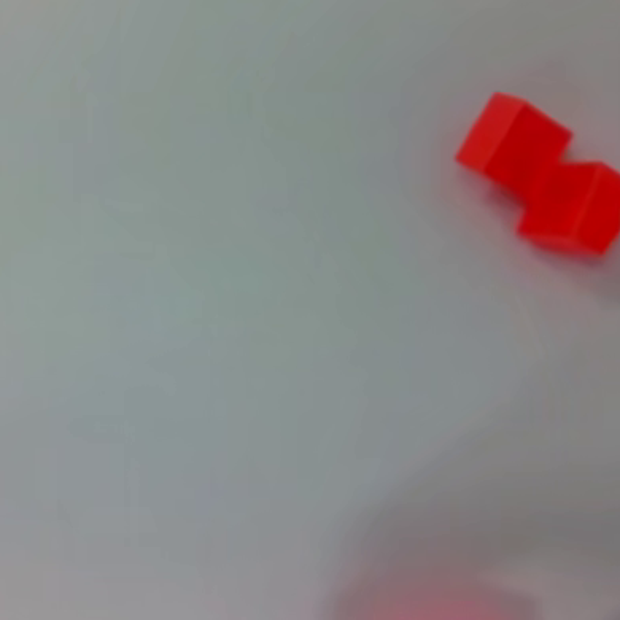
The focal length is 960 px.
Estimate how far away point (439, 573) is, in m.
0.197
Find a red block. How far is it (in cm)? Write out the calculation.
Position in the image: (515, 142)
Edge pixels: (493, 181), (536, 108)
Apparent size = √((536 - 493)² + (181 - 108)²) = 85 px
Actual size ≈ 1.6 cm
Depth = focal length × actual size / apparent size = 960 × 1.6 / 85 = 18.1 cm
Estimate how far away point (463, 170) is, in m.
0.207
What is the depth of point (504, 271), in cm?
20.3
